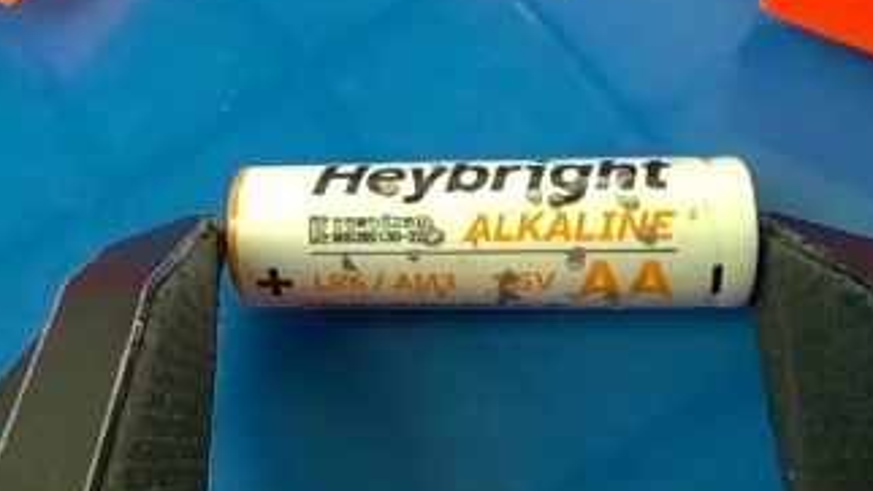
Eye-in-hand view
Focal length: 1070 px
the silver battery at pixel column 489, row 240 physical width = 0.5 inches
the silver battery at pixel column 489, row 240 overall length = 1.9 inches
measured depth of the silver battery at pixel column 489, row 240 = 4.0 inches
